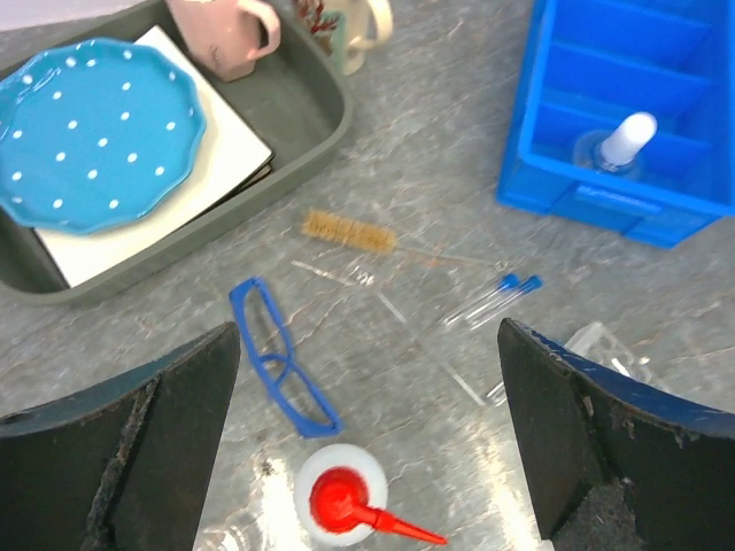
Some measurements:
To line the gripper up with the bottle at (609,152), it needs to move 8.5 inches right.
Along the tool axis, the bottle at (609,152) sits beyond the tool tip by 10.4 inches.
